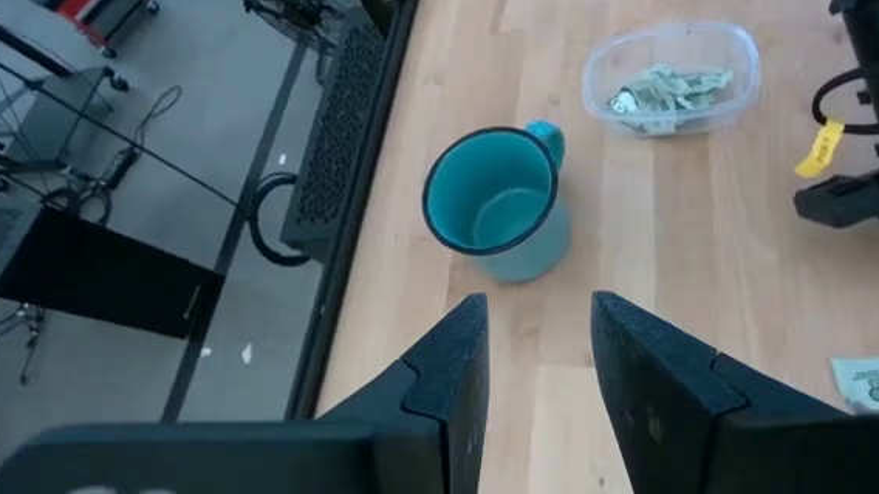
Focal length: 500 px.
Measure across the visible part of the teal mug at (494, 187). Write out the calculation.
Actual size ≈ 12.8 cm
Edge pixels: (490, 129), (501, 280)
Apparent size = √((501 - 490)² + (280 - 129)²) = 151 px
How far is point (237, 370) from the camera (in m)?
1.510
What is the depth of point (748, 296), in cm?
39.0
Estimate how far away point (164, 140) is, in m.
2.167
